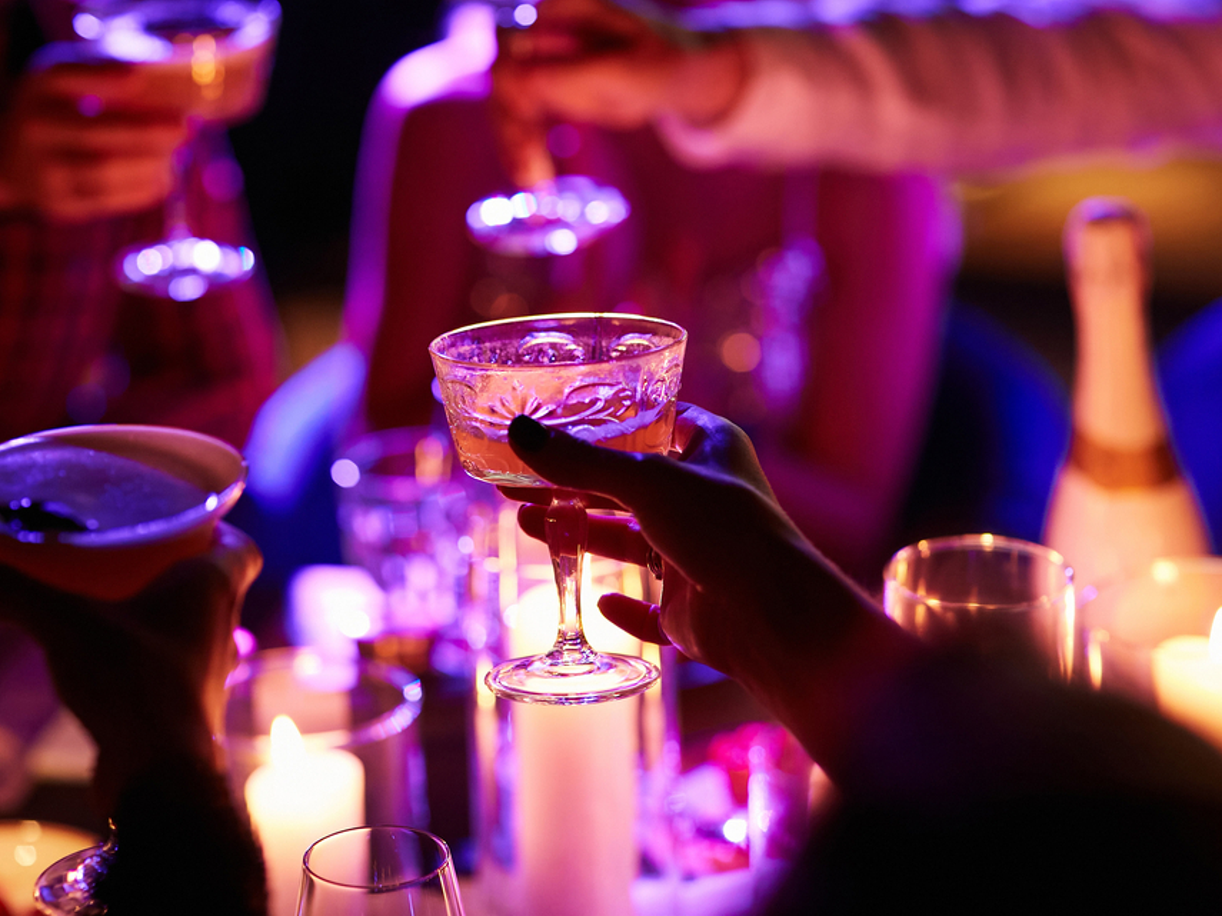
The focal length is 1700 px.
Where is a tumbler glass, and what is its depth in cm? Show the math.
Location: (986, 599)
Edges: (885, 569), (1072, 623)
Size in the image = √((1072 - 885)² + (623 - 569)²) = 195 px
True size ≈ 7.6 cm
Distance = focal length · true size / size in the image = 1700 · 7.6 / 195 = 66.3 cm
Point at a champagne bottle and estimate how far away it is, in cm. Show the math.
Location: (1118, 413)
Edges: (1104, 199), (1124, 576)
Size in the image = √((1124 - 1104)² + (576 - 199)²) = 378 px
True size ≈ 18.9 cm
Distance = focal length · true size / size in the image = 1700 · 18.9 / 378 = 85.0 cm
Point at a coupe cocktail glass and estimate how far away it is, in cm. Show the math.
Location: (586, 406)
Edges: (558, 315), (569, 703)
Size in the image = √((569 - 558)² + (703 - 315)²) = 388 px
True size ≈ 13.6 cm
Distance = focal length · true size / size in the image = 1700 · 13.6 / 388 = 59.6 cm
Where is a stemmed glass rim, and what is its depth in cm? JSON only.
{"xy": [110, 535], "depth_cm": 57.5}
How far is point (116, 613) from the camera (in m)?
0.602
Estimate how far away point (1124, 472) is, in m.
0.847
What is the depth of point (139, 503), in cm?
59.8
